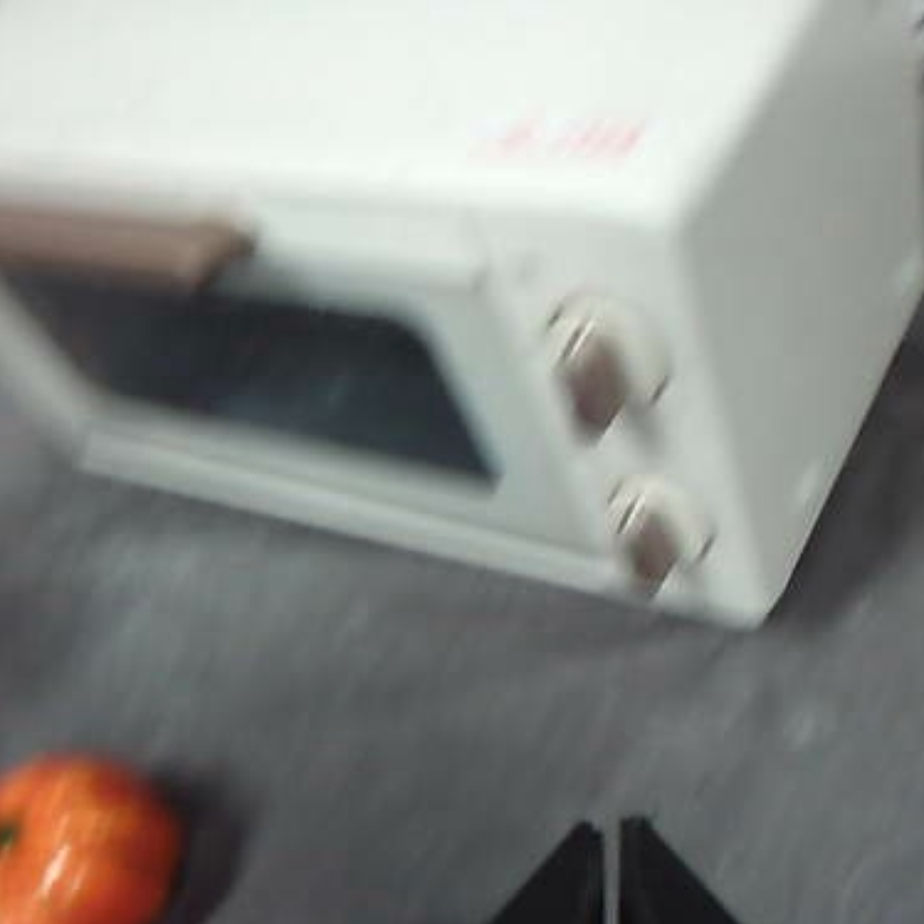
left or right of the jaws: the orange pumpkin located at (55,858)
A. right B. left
B
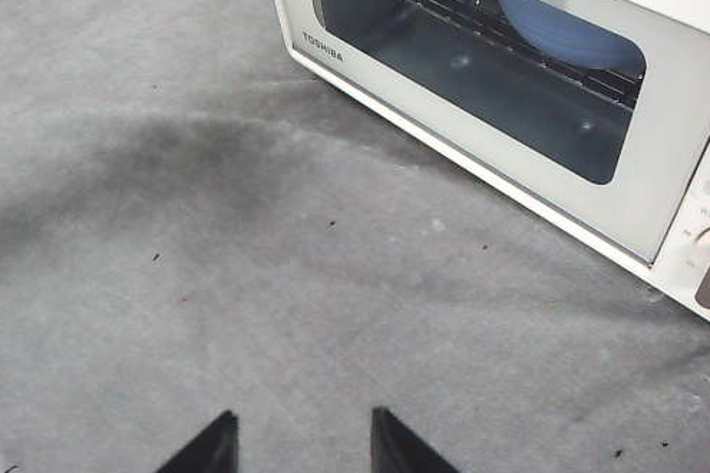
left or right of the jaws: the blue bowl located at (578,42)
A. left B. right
B
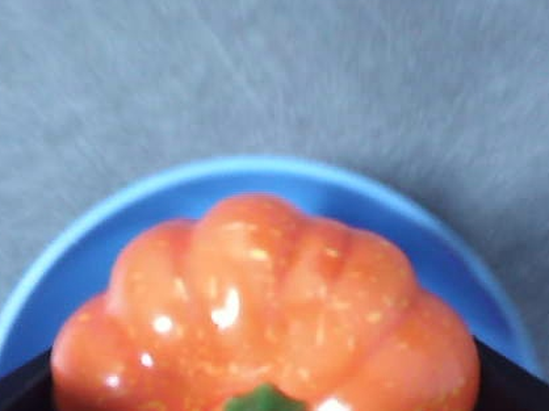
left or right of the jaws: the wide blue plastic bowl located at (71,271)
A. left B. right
A
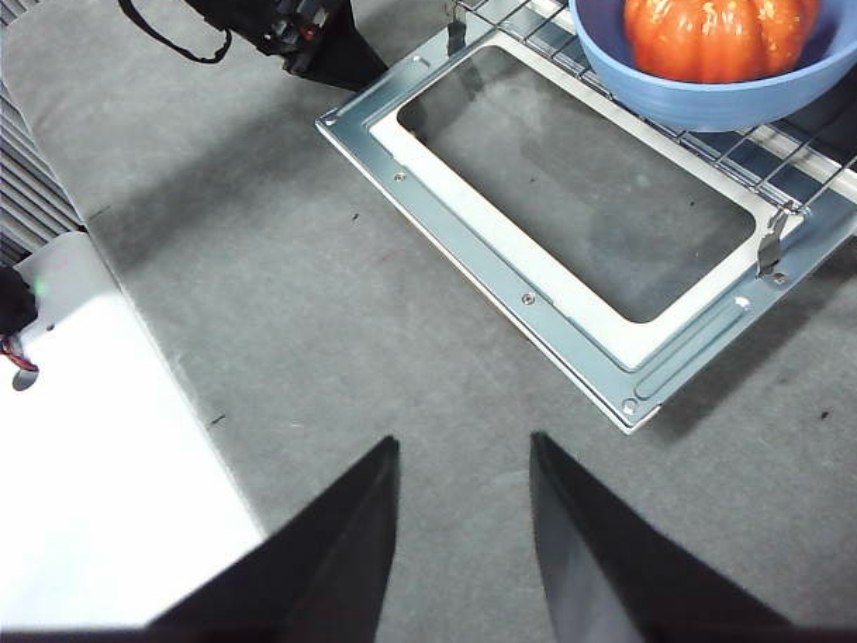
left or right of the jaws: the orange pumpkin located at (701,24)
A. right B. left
A
